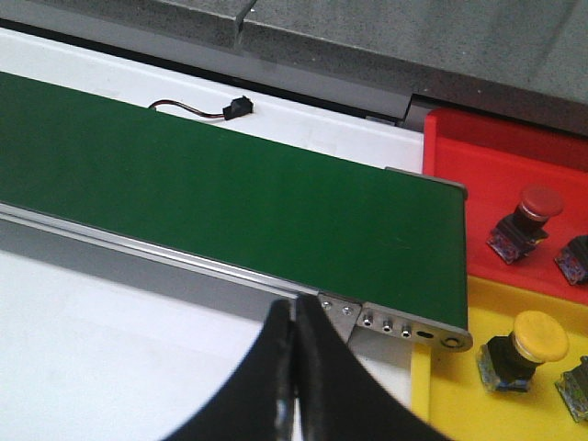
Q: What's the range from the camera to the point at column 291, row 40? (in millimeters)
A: 536 millimetres
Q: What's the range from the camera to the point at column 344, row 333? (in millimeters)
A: 360 millimetres
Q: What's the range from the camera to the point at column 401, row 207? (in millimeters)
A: 396 millimetres
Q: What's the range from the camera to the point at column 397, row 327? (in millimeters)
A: 330 millimetres
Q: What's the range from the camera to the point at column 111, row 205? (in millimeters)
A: 359 millimetres
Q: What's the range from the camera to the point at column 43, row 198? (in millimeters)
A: 355 millimetres
